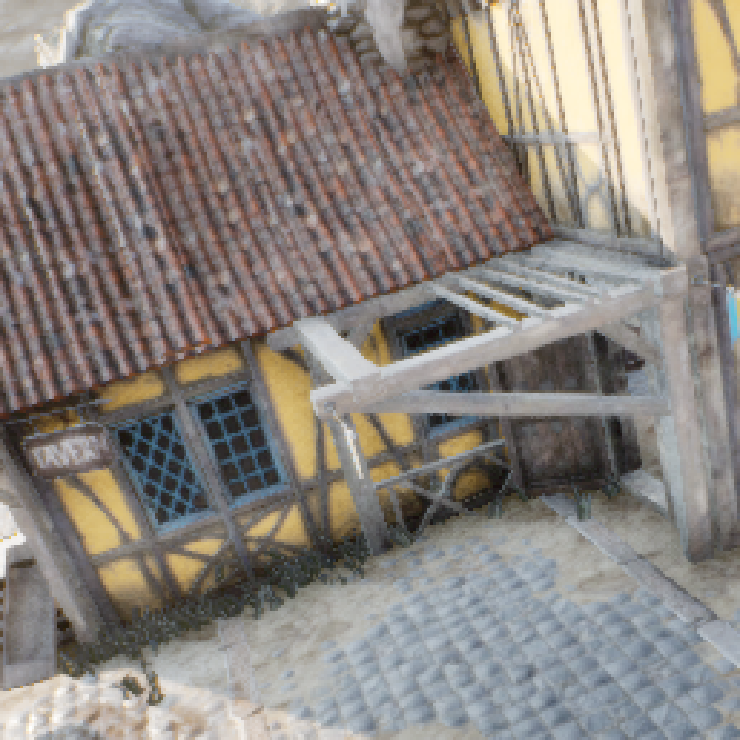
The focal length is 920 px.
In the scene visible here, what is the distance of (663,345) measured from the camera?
8067 millimetres

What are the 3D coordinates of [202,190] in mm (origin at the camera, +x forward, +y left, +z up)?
(10962, 1750, 1844)

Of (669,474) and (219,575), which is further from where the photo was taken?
(219,575)

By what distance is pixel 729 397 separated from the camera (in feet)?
27.2

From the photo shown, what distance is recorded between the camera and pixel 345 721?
26.0 ft

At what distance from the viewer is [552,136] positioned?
975 centimetres

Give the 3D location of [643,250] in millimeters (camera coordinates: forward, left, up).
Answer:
(8429, -2528, 1034)

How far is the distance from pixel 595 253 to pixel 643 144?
1.48 meters

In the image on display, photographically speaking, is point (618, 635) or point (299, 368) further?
point (299, 368)

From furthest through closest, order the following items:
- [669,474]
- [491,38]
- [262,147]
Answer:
1. [262,147]
2. [491,38]
3. [669,474]

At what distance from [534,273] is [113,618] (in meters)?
6.08

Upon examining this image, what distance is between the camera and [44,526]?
402 inches

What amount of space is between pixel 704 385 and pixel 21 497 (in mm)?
6994

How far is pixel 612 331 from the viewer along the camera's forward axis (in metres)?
7.98

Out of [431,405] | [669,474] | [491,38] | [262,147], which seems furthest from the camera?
[262,147]

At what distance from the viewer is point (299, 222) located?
10707 mm

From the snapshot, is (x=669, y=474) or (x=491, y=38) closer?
(x=669, y=474)

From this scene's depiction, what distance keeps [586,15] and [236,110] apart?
444 cm

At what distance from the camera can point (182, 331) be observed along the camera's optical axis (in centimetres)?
983

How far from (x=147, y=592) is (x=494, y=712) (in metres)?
4.86

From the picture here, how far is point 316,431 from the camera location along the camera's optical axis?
10724 mm

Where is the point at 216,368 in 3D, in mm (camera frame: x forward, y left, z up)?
(10363, 1586, -76)

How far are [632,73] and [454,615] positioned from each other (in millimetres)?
5210
